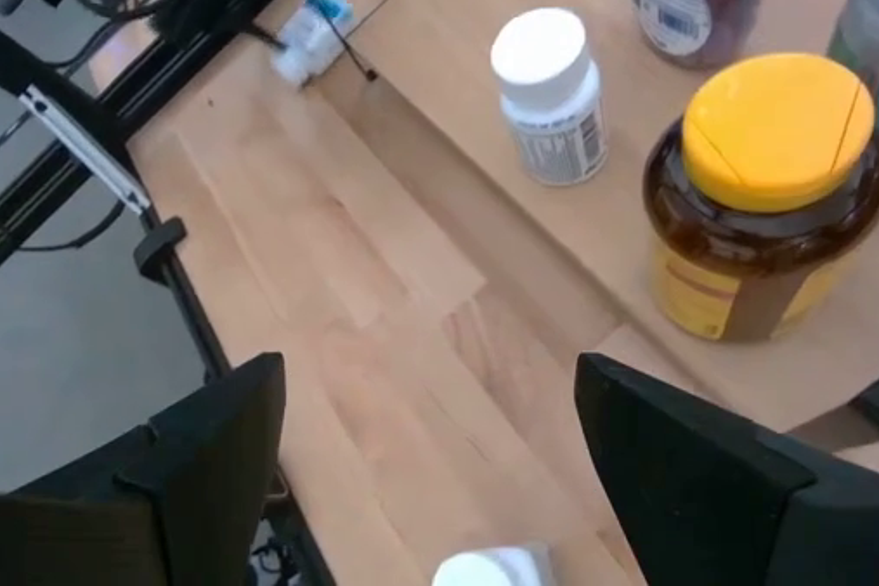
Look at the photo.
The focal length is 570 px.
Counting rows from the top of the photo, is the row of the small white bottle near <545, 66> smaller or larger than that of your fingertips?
Smaller.
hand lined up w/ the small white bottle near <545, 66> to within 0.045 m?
No.
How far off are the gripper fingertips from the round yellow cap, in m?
0.135
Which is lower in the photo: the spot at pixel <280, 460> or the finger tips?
The spot at pixel <280, 460>.
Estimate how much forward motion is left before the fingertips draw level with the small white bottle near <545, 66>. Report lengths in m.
0.182
